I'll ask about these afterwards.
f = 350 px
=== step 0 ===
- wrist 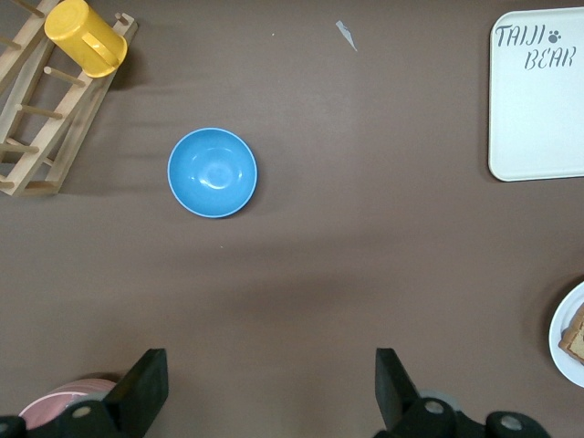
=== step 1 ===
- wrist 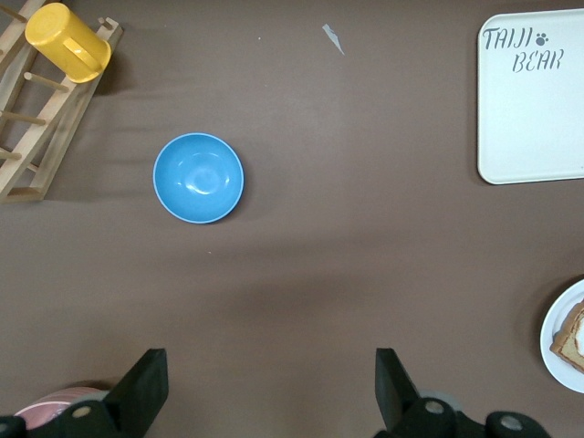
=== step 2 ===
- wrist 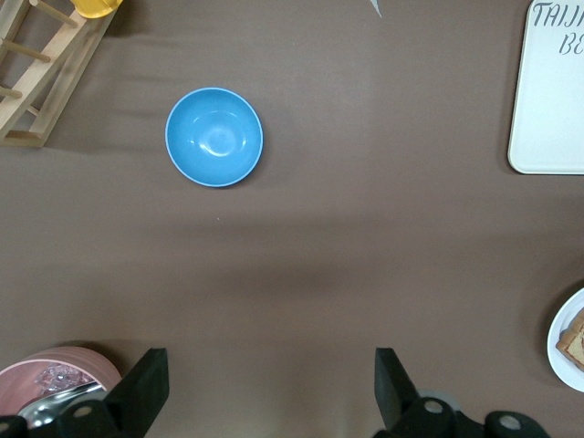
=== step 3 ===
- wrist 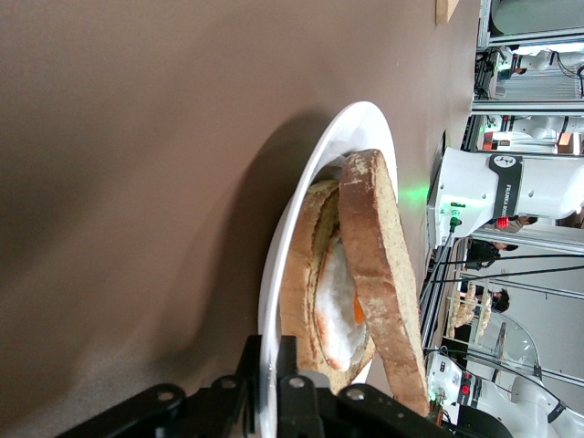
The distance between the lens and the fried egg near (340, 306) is 199 mm.
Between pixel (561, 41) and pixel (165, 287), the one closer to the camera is pixel (165, 287).
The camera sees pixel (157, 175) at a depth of 120 mm.
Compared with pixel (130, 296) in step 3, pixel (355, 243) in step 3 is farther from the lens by 48 mm.
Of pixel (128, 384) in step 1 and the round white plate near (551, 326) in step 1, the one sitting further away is the round white plate near (551, 326) in step 1.
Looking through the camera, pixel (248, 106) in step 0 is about 568 mm away.
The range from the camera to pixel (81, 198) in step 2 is 549 mm.
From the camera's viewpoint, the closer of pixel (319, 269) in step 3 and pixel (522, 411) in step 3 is pixel (319, 269) in step 3.
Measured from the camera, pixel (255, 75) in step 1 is 556 mm away.
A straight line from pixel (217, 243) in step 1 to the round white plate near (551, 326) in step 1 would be 598 mm long.
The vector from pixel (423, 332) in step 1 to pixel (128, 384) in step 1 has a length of 600 mm.
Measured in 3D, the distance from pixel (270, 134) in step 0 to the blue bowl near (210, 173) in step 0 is 115 mm.
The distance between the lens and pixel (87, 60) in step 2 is 499 mm.
